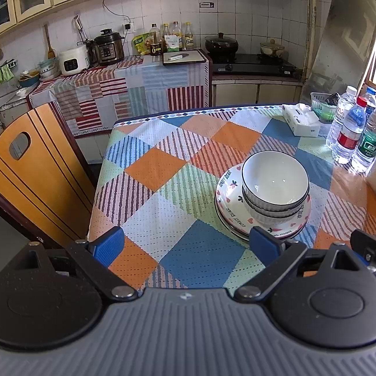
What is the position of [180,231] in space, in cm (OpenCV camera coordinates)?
(-1.6, 8.8, 42.6)

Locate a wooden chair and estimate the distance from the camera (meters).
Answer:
(35,179), 0.501 meters

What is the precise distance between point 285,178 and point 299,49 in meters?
1.62

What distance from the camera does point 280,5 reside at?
4.015ft

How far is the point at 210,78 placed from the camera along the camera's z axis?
133.4cm

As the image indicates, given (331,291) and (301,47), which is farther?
(301,47)

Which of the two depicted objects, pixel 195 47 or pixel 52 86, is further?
pixel 195 47

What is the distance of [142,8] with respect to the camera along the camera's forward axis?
1.22 meters

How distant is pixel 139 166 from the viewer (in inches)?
22.27

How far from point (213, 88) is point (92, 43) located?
1.02 m

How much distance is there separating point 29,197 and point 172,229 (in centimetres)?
39.9

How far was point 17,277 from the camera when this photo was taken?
0.178ft

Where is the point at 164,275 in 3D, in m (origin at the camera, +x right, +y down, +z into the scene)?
(-0.041, 0.157, 0.364)

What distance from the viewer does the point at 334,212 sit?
1.384 ft

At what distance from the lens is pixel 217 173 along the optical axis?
533 mm

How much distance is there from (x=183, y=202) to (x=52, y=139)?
0.47 meters

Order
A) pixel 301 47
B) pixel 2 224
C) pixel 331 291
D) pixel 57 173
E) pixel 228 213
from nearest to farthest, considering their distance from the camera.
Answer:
pixel 331 291 < pixel 228 213 < pixel 57 173 < pixel 2 224 < pixel 301 47

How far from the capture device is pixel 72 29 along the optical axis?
1218mm
